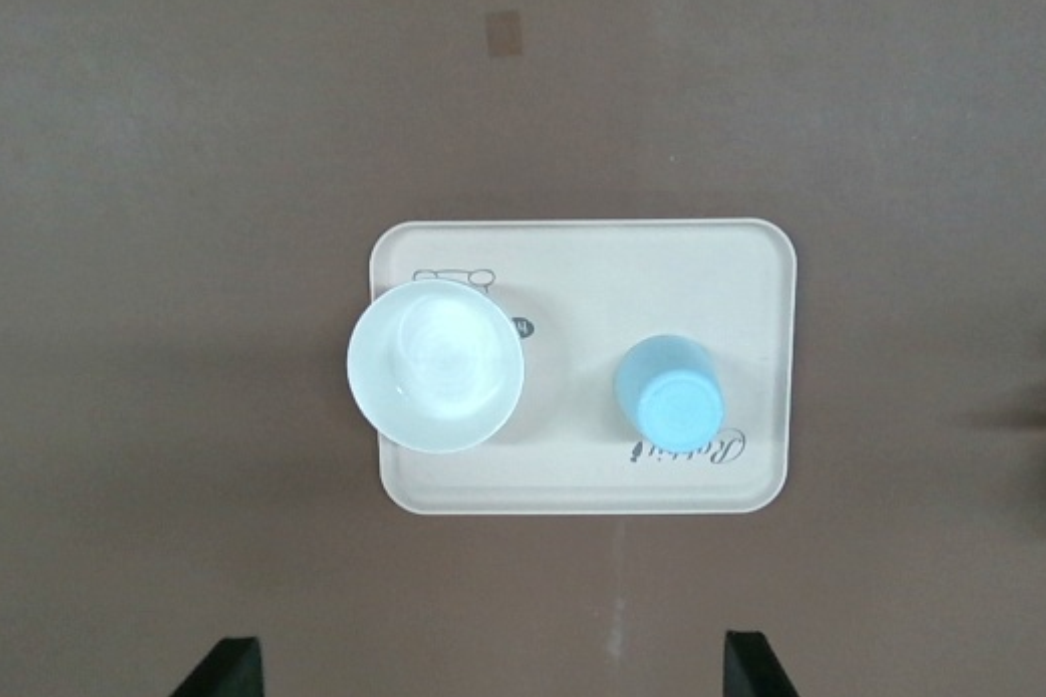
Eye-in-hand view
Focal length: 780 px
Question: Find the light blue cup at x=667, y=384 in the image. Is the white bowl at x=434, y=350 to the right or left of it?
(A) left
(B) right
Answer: (A) left

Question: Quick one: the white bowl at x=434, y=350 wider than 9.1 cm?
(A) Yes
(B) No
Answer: (A) Yes

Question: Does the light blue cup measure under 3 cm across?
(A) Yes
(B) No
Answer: (B) No

